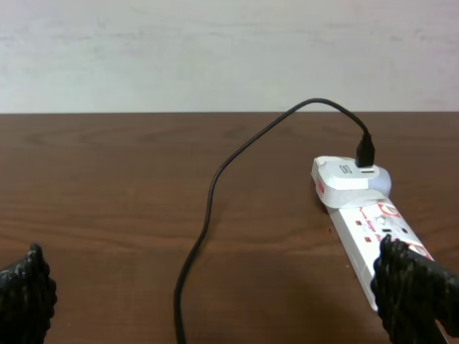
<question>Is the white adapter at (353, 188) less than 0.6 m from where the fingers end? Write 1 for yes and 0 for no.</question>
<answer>1</answer>
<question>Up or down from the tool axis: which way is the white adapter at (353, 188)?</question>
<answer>down</answer>
